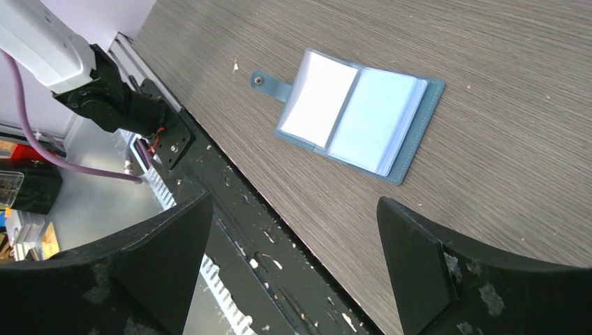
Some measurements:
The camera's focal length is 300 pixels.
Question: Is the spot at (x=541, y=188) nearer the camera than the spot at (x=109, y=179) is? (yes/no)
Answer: yes

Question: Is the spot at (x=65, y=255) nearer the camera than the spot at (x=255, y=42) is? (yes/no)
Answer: yes

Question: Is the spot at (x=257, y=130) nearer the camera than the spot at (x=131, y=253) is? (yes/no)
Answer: no

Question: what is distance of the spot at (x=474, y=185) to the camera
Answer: 24.7 centimeters

